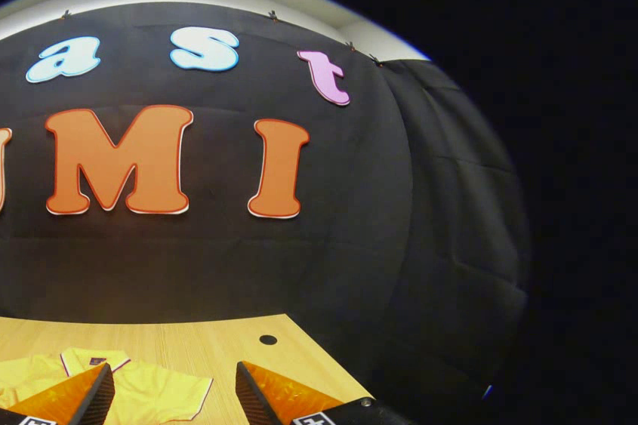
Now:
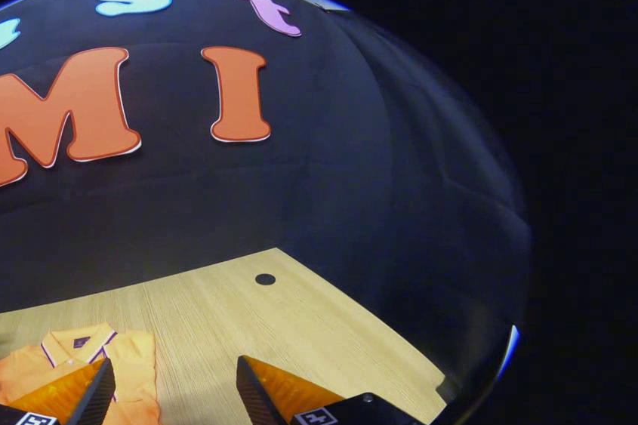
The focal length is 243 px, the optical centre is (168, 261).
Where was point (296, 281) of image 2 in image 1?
[294, 346]
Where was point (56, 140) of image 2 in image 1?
[118, 188]
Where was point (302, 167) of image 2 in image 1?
[322, 243]
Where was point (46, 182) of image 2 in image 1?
[101, 221]
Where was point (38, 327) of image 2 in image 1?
[60, 341]
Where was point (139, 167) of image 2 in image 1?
[181, 226]
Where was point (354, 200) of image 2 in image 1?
[365, 276]
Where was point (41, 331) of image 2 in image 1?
[62, 344]
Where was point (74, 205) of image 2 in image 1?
[120, 247]
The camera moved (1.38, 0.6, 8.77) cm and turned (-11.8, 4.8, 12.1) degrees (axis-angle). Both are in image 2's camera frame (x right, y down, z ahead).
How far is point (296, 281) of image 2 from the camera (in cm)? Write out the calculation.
In image 1: (294, 346)
Lens distortion: too large to triangulate
Depth ≈ 53.6 cm
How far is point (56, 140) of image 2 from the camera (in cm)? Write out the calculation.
In image 1: (118, 188)
Lens distortion: too large to triangulate
Depth ≈ 38.4 cm
